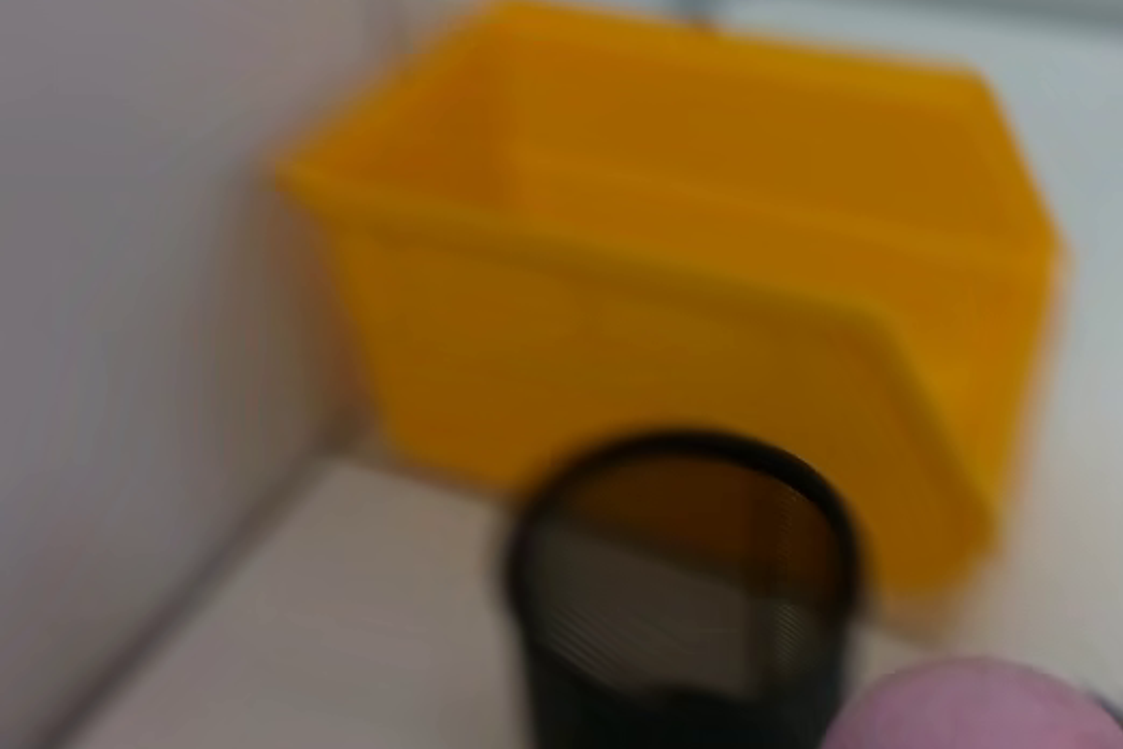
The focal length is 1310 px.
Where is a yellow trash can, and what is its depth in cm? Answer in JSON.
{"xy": [605, 149], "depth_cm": 49.3}
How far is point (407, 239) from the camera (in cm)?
38.5
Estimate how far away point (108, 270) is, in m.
0.353
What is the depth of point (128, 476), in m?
0.383
